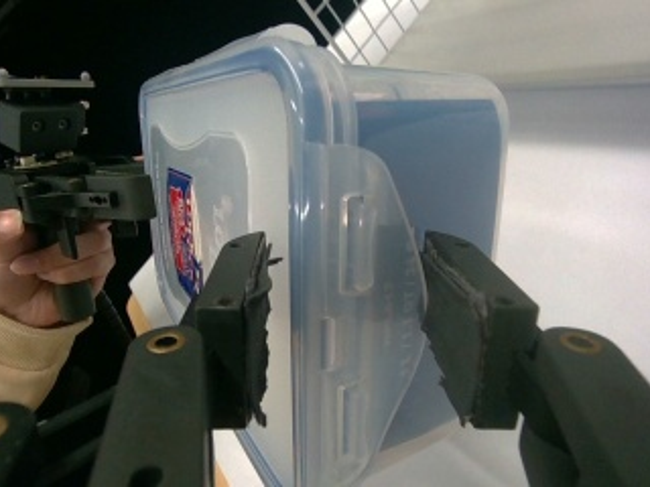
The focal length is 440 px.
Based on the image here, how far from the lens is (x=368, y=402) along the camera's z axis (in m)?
0.107

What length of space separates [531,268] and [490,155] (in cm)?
10.5

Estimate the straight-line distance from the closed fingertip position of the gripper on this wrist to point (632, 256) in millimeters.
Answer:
141

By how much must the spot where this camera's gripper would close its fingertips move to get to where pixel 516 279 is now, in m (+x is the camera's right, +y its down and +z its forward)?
(0.086, 0.010, 0.098)

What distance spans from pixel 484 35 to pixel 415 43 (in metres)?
0.075

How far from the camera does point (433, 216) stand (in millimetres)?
119

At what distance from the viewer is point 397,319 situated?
0.103 m

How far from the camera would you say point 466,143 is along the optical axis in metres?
0.116

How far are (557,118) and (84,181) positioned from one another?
0.260 m

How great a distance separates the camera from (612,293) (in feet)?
0.595

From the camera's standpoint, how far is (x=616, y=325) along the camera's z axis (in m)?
0.174

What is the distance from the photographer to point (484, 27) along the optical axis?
0.340 metres

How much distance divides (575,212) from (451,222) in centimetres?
11.8

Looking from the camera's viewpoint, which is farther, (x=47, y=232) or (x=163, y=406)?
(x=47, y=232)

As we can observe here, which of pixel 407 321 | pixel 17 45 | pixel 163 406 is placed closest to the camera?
pixel 163 406

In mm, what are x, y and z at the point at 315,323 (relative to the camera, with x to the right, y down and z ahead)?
(-2, 17, 92)

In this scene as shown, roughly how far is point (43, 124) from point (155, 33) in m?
0.867

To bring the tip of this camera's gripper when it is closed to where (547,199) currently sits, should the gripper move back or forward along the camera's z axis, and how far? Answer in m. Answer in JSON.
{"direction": "forward", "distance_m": 0.112}

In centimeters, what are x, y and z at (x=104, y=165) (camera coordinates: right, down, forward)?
(-14.6, -5.2, 28.6)

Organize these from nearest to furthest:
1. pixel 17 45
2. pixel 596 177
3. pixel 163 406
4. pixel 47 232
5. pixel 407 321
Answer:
pixel 163 406 → pixel 407 321 → pixel 596 177 → pixel 47 232 → pixel 17 45

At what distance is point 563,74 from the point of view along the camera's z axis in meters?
0.263

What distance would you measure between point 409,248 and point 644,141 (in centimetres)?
17.6

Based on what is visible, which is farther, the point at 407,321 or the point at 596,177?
the point at 596,177

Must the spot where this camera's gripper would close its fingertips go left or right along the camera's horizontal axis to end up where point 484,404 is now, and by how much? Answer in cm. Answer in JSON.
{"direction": "right", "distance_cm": 2.3}

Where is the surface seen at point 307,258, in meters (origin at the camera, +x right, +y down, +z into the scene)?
(-0.004, 0.003, 0.089)

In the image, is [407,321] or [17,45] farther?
[17,45]

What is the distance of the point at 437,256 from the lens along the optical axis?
9.6cm
